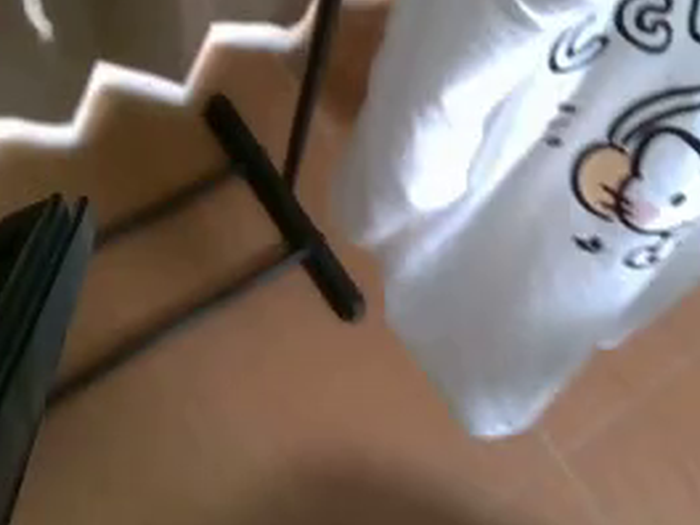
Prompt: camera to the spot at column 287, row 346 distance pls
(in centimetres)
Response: 124.9

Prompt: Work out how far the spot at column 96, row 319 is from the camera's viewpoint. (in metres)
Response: 1.206

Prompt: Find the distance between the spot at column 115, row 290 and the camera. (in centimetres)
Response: 122.8

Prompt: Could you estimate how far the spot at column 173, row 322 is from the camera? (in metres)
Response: 1.213

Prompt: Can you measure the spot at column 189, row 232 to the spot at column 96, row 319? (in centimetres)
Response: 18.6

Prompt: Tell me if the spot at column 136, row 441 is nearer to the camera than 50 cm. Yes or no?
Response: no

